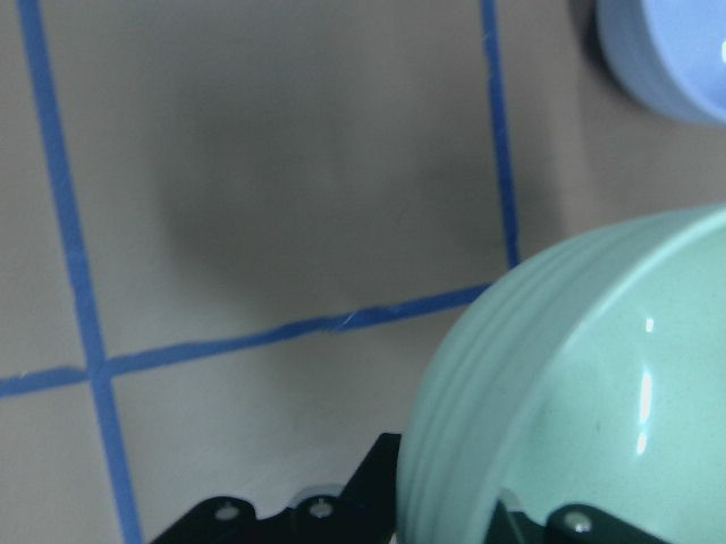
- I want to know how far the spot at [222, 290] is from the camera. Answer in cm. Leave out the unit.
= 28.8
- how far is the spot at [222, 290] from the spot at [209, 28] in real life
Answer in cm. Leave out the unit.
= 13.8
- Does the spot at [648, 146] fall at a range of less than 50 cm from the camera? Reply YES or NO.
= YES
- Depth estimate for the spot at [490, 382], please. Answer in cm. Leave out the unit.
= 10.3
